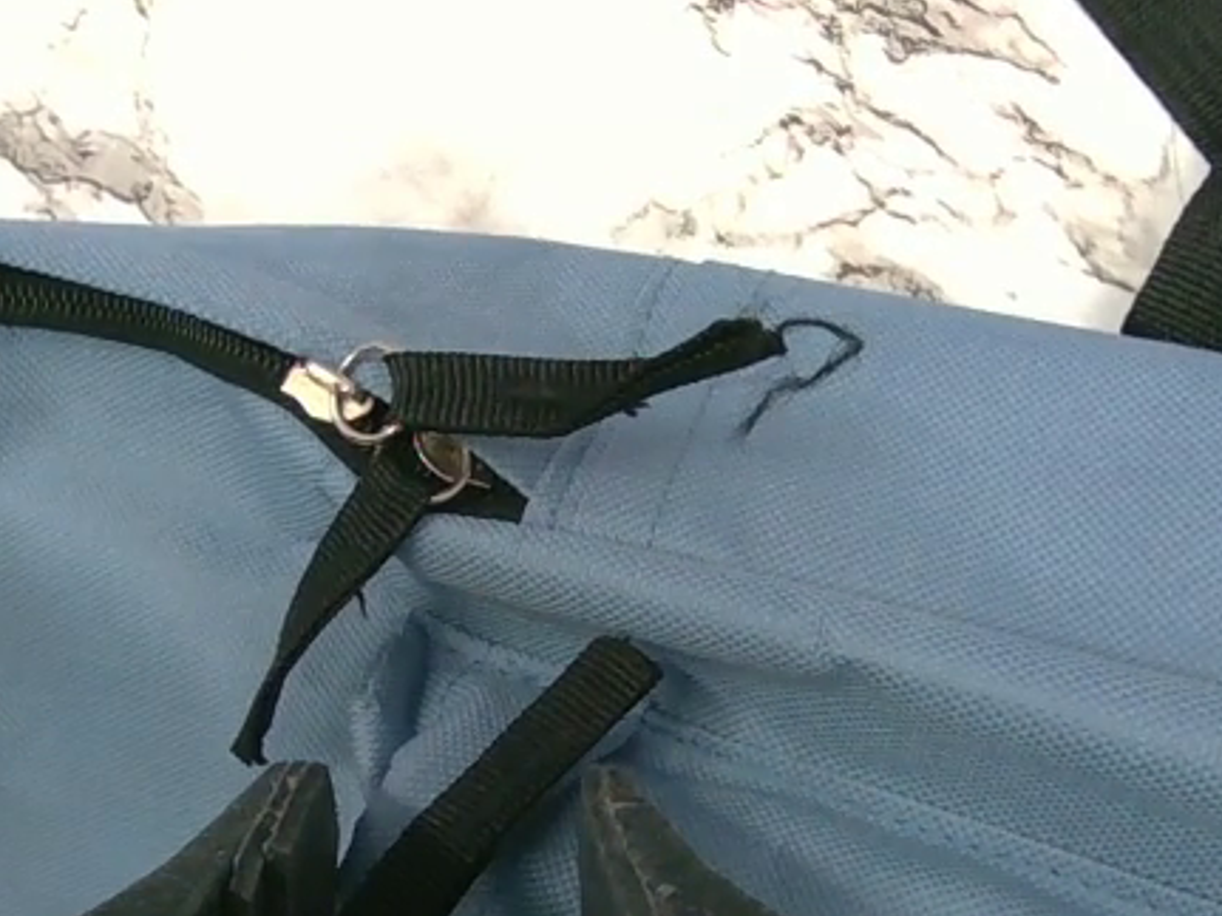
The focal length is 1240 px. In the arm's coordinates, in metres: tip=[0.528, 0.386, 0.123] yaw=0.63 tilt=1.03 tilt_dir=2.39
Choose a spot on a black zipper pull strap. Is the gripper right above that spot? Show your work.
Black zipper pull strap: pixel (514, 761)
Going straight down, the gripper lands at: (468, 786)
Gap right in the picture ≈ 0.006 m
Gap up in the picture ≈ 0.003 m
Picture right, in the arm's axes = (cos(yaw), sin(yaw)) = (cos(0.63), sin(0.63)) = (0.808, 0.589)
Picture up, in the arm's axes = (-sin(yaw), cos(yaw)) = (-0.589, 0.808)
Move = gap right × picture right + gap up × picture up = 0.006 × (0.808, 0.589) + 0.003 × (-0.589, 0.808) = (0.003, 0.006) m
Target = tip + move = (0.528, 0.386) + (0.003, 0.006) = (0.531, 0.392) m
Length of the move = √(0.003² + 0.006²) = 0.007 m
Lined up (within 0.02 m)? 0.007 < 0.02, so yes
